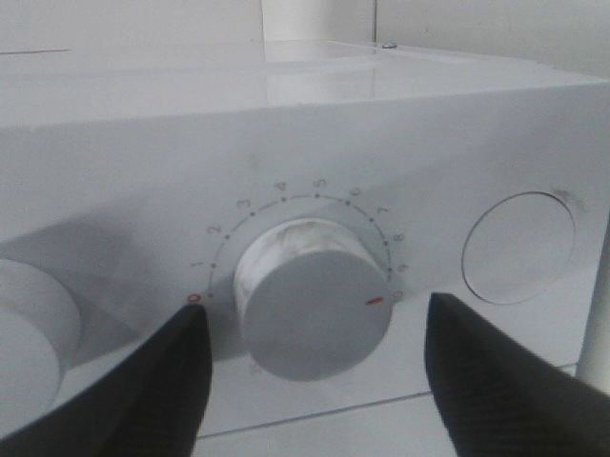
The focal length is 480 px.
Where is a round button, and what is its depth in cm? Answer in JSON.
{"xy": [519, 248], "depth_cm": 13.4}
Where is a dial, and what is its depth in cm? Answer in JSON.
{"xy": [310, 304], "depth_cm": 11.0}
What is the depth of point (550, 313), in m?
0.146
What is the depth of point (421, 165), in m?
0.120
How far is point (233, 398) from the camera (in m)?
0.135
